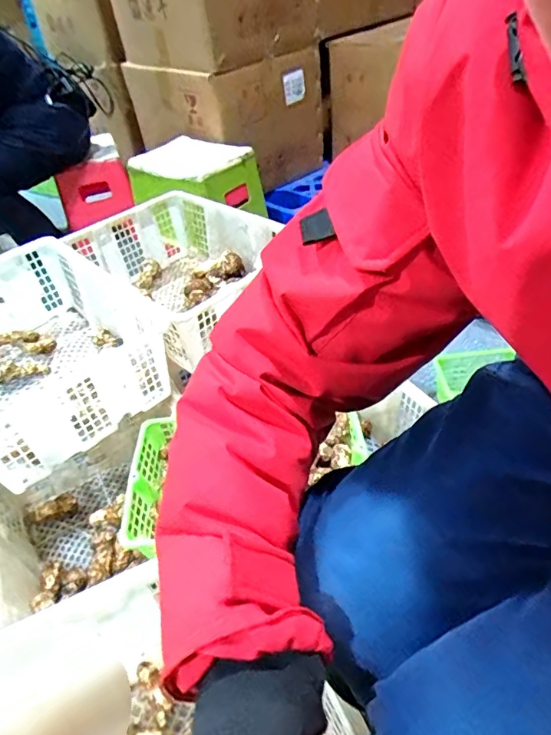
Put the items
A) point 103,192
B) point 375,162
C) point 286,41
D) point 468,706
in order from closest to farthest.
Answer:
point 468,706 < point 375,162 < point 286,41 < point 103,192

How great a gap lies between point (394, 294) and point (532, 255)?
95 mm

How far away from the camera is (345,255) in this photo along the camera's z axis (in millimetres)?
272

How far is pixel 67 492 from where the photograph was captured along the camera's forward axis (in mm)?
893

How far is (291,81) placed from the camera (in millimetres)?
1394

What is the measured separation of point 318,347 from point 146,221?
3.067ft

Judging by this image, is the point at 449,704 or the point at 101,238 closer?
the point at 449,704

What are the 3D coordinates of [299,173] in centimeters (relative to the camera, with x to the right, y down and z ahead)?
(7.8, -62.6, 151.1)

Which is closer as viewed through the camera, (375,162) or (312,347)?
(375,162)

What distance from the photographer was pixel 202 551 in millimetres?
281

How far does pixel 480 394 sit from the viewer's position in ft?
1.19

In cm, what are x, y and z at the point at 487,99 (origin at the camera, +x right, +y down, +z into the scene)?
(8.3, -10.5, 18.3)

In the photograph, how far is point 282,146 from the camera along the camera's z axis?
143.5 centimetres

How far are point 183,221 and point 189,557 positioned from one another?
998mm

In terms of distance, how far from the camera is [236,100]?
1277mm

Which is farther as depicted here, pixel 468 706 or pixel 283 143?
pixel 283 143

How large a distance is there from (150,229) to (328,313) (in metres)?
0.97

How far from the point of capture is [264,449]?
30.1 centimetres

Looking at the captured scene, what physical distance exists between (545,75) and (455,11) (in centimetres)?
6.6

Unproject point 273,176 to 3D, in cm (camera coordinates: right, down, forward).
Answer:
(-0.6, -58.8, 143.5)

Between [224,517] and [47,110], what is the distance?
1.46 meters

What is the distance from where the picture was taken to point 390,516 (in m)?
0.29

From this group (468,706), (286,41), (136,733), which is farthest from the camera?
(286,41)
